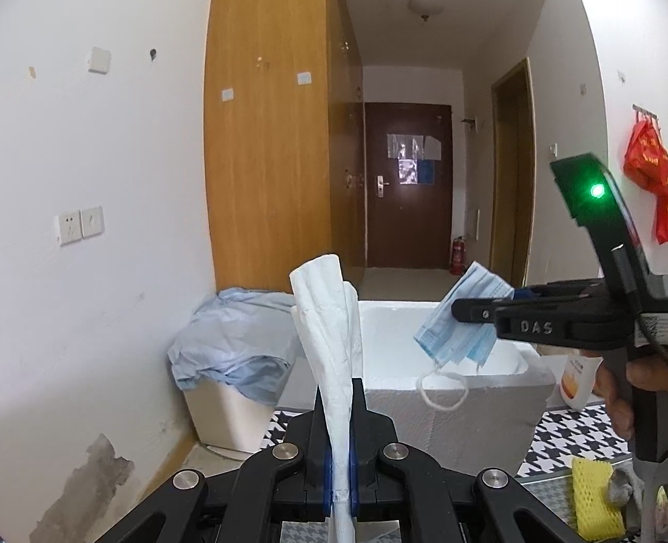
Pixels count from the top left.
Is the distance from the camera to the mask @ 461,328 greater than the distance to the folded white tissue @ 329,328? Yes
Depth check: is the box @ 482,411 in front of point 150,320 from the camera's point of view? Yes
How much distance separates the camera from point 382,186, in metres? About 3.720 m
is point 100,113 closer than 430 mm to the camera No
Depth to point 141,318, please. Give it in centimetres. About 98.0 cm
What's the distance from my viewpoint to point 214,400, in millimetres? About 1085 mm
